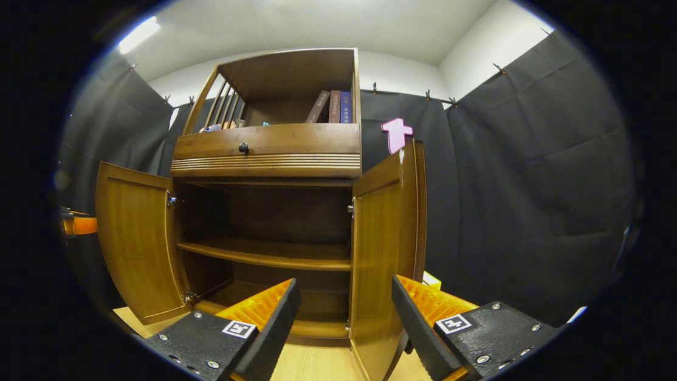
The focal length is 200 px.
Please tell me whether the point at (257, 124) or the point at (342, 335) is farther from the camera. Answer: point at (257, 124)
How much farther from the camera is the point at (368, 130) than the point at (297, 245)? In metres, please. Digits only. Answer: 0.373
Do you think the point at (431, 126) or the point at (466, 281) is closer to the camera? Answer: point at (466, 281)
